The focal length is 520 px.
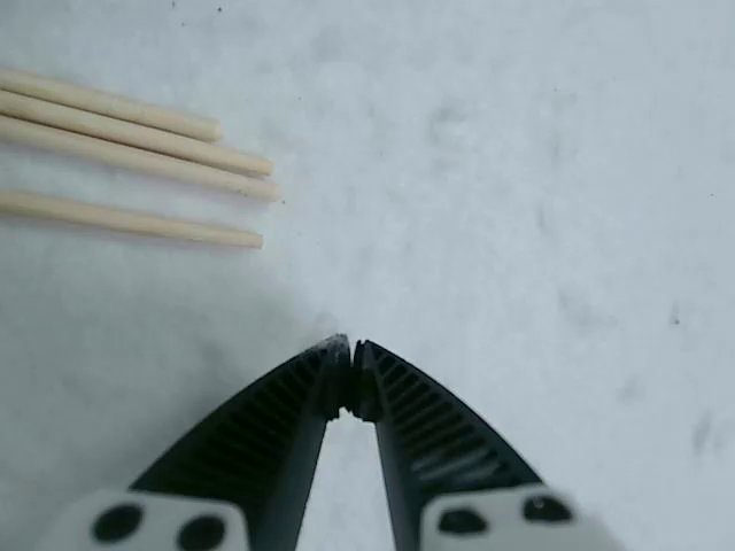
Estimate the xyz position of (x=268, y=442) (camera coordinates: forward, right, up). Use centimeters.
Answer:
(9.5, -2.0, -3.1)

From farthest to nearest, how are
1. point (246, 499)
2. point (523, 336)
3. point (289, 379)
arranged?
point (523, 336) → point (289, 379) → point (246, 499)

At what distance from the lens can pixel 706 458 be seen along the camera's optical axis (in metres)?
0.187

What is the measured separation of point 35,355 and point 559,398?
0.149m

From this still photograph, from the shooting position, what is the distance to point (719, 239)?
0.202 meters

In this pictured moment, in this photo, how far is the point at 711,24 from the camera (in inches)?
8.50

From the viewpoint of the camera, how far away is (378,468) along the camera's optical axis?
0.478 feet

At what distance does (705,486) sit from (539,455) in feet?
0.237

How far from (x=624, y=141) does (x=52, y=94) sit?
0.183m

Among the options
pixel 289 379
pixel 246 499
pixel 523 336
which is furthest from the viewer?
pixel 523 336

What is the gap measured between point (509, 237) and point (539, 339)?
3.5 centimetres

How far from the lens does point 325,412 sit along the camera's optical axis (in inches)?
4.61

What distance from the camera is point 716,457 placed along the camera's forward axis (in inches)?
7.43

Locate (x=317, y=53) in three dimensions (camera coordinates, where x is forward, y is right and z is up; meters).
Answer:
(0.155, -0.018, 0.067)

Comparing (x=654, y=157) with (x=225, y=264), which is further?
(x=654, y=157)

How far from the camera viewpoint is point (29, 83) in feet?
0.418

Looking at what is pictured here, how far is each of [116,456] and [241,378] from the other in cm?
3.4

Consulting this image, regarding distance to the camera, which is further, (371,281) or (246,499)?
(371,281)

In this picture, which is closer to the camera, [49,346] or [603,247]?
[49,346]

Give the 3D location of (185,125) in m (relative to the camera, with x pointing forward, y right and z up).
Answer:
(0.139, -0.052, 0.040)

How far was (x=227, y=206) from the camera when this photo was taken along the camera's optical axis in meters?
0.141

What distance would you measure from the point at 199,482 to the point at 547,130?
0.510 feet

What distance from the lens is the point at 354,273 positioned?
0.495 ft
